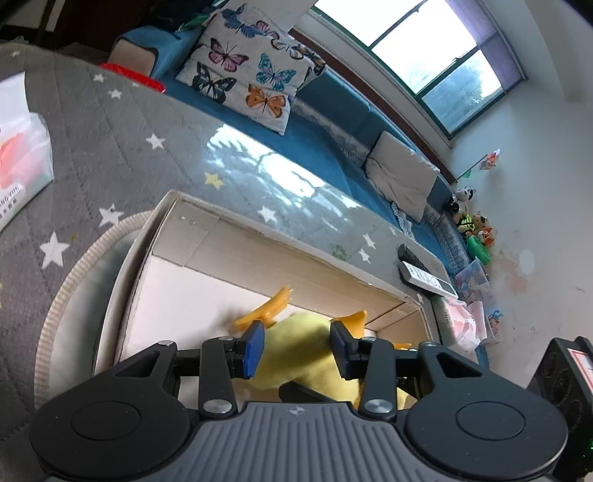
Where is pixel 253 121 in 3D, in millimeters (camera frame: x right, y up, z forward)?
(-208, 649, 1154)

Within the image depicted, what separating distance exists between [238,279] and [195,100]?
1.06m

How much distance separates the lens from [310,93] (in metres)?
1.44

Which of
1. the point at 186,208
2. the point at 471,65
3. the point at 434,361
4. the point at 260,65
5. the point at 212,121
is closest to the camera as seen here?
the point at 434,361

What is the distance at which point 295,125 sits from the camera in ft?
4.68

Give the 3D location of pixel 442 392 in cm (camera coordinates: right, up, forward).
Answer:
(3.9, -3.6, 6.1)

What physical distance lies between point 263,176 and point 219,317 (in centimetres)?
21.7

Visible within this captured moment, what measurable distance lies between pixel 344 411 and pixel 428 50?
114.40 inches

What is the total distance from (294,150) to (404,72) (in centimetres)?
178.2

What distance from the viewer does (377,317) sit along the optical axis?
0.974ft

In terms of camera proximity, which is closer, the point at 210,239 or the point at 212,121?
the point at 210,239

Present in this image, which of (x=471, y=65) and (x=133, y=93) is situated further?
(x=471, y=65)

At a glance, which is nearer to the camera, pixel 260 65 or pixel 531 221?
pixel 260 65

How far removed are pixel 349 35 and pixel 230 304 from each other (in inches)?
96.43

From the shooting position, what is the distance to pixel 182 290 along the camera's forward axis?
197 mm

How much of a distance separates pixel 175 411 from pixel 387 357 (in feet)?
0.23

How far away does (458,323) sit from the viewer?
0.45m

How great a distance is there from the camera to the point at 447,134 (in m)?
2.44

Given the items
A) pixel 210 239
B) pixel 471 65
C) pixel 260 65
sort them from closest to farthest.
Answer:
pixel 210 239, pixel 260 65, pixel 471 65

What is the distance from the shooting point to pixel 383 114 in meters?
1.74

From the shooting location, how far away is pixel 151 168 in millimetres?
237

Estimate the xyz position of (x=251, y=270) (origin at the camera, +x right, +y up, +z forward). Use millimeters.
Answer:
(-38, -7, 218)

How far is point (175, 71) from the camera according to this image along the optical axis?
3.092 ft
